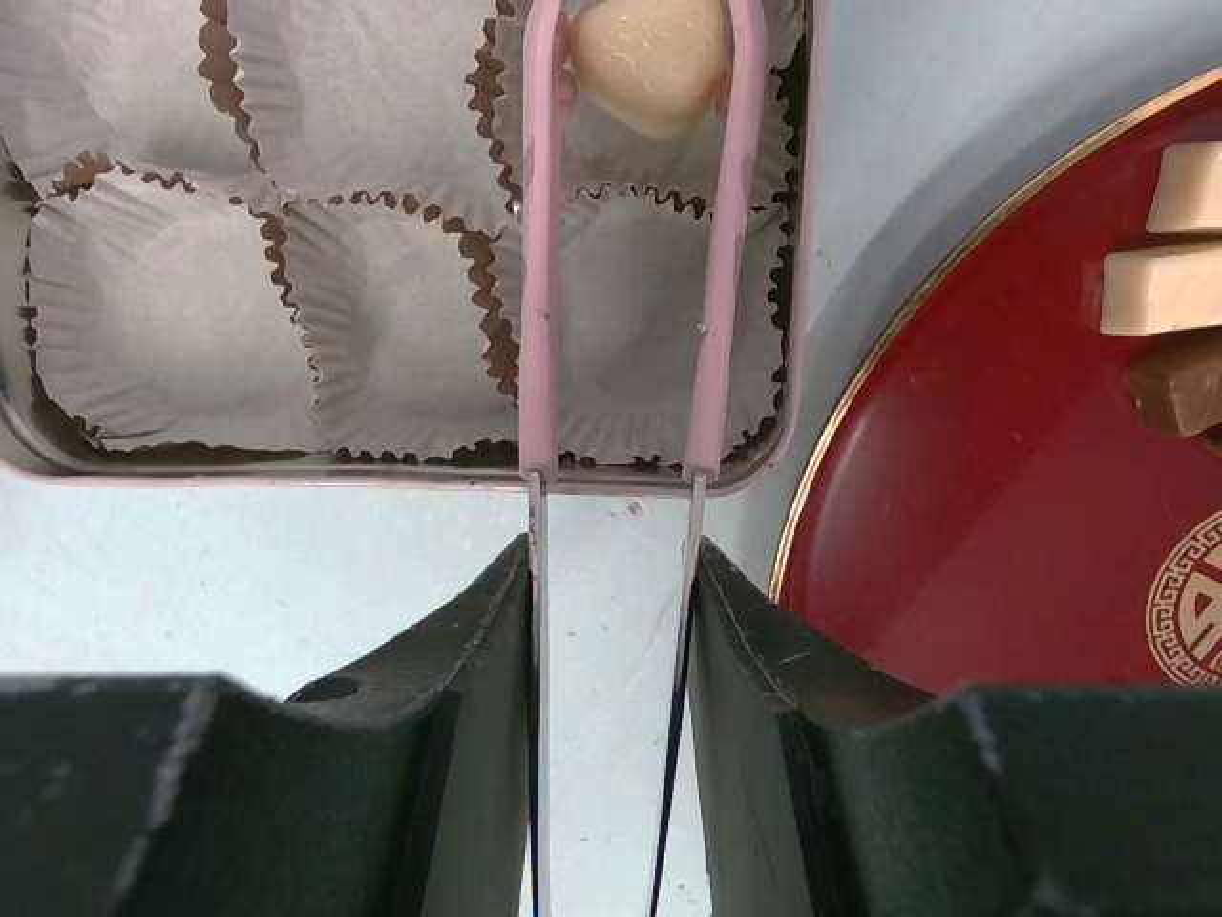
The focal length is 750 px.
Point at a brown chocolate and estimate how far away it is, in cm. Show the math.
Position in the image: (1173, 377)
Edge pixels: (1173, 341), (1173, 434)
Size in pixels = 434 − 341 = 93 px
Real size ≈ 2.4 cm
Depth = focal length × real size / size in pixels = 750 × 2.4 / 93 = 19.4 cm
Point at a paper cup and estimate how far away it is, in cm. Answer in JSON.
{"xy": [167, 342], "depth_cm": 20.1}
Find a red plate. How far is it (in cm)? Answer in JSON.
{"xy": [995, 530], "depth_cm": 21.3}
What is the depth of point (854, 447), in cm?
20.6
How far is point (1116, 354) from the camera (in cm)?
19.6
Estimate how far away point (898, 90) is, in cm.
18.3
